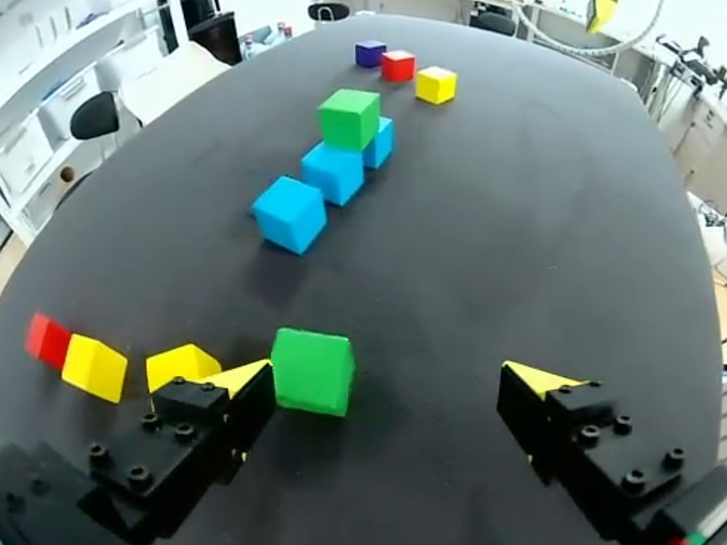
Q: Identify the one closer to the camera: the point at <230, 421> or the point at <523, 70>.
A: the point at <230, 421>
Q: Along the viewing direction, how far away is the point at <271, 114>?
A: about 28.8 cm
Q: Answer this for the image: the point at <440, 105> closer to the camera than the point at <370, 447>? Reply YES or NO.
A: NO
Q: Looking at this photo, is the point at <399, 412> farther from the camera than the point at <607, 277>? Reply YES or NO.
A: NO
